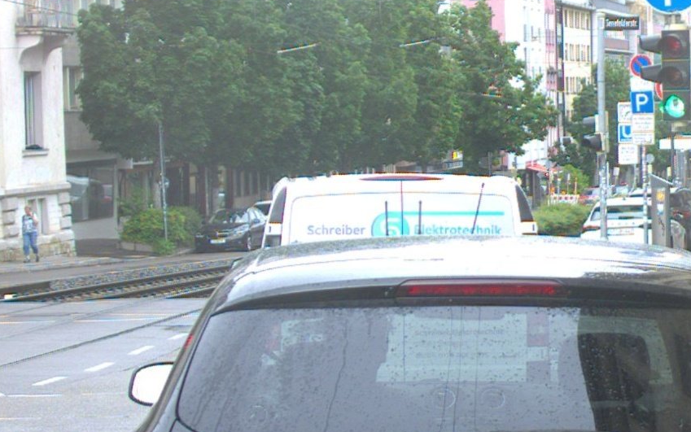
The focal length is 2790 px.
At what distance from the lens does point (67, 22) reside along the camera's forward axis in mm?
80240

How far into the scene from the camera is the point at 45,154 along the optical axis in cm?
8044

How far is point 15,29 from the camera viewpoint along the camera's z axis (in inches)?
3083

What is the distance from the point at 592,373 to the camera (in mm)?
5519

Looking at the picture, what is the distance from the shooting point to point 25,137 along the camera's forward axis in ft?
260

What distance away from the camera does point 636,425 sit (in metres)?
5.55

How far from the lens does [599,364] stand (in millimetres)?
5614

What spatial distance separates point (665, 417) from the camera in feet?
18.4

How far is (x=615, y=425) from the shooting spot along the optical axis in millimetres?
5566
